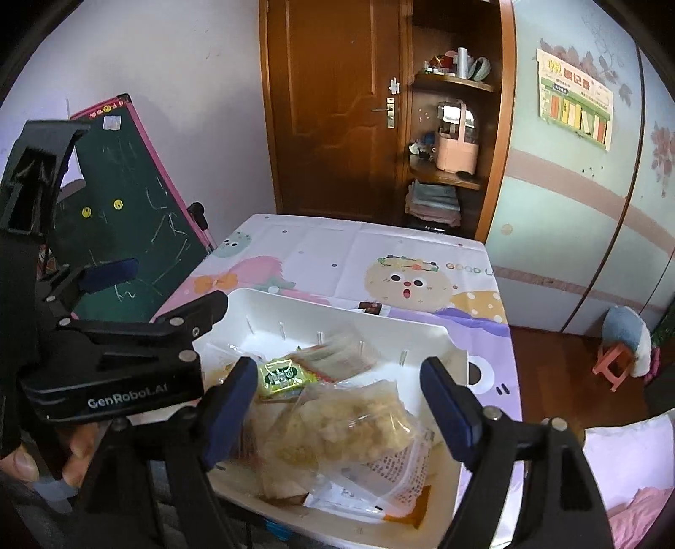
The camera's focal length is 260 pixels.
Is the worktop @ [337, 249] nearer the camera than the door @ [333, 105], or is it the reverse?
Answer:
The worktop.
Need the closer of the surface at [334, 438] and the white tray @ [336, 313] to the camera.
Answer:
The surface at [334, 438].
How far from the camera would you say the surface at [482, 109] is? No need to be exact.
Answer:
Around 73 cm.
